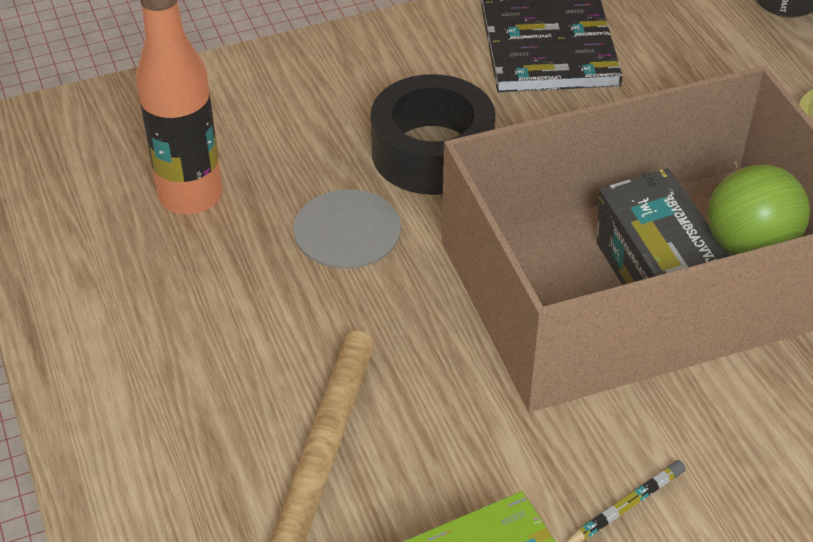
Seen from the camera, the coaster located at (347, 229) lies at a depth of 1.22m.
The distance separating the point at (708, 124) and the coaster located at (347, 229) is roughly 0.33m.
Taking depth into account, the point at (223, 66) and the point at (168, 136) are 0.23m apart.
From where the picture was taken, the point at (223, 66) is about 1.39m away.
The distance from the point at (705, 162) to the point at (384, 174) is 0.29m.
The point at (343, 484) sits 1.04m from the camera.
